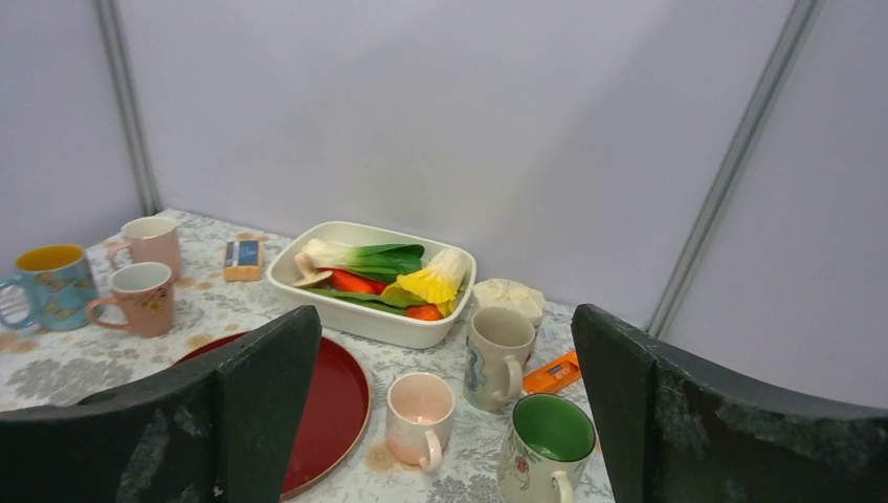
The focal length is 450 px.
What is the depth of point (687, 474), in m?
0.079
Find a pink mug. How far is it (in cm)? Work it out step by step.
Pixel: (142, 290)
Opposite edges: (130, 265), (130, 331)
Span in pixels = 331 − 265 = 66 px
Real span ≈ 10.4 cm
Depth = focal length × real span ÷ span in pixels = 450 × 10.4 ÷ 66 = 70.9 cm
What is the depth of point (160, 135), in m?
1.006
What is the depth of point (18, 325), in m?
0.699
